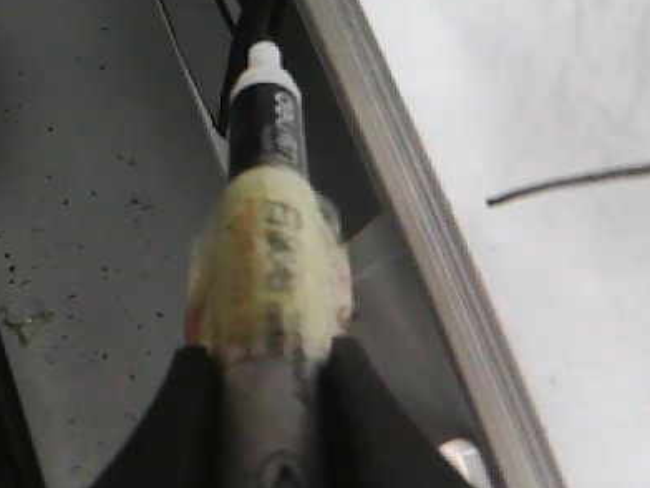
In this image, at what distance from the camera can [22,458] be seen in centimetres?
93.1

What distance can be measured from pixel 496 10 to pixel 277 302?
0.559 ft

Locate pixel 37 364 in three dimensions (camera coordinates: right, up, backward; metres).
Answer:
(-0.364, -0.152, -1.020)

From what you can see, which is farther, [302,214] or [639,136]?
[639,136]

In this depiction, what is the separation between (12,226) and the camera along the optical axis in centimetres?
105.6

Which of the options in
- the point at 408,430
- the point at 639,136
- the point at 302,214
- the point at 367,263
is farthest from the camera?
the point at 367,263

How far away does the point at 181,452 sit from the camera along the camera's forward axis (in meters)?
0.085

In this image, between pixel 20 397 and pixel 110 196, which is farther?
pixel 110 196

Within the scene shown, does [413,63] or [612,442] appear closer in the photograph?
[612,442]

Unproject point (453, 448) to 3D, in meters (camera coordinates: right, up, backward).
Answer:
(0.061, -0.098, -0.407)

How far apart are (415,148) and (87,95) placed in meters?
0.936

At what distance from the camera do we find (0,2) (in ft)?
3.688

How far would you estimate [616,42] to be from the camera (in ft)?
0.773

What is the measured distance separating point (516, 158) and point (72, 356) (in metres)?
0.880

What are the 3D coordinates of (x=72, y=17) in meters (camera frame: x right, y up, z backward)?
(-0.367, 0.328, -1.139)

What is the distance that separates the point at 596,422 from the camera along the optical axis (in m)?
0.253

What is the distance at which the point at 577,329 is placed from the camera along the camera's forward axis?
253 mm

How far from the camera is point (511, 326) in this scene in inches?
10.38

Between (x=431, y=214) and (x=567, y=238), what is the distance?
4.4cm

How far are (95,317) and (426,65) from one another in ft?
2.823

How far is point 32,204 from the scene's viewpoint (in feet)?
3.504

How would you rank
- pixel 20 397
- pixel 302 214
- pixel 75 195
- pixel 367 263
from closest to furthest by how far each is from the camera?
pixel 302 214 → pixel 367 263 → pixel 20 397 → pixel 75 195

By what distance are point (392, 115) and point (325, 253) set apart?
155 mm
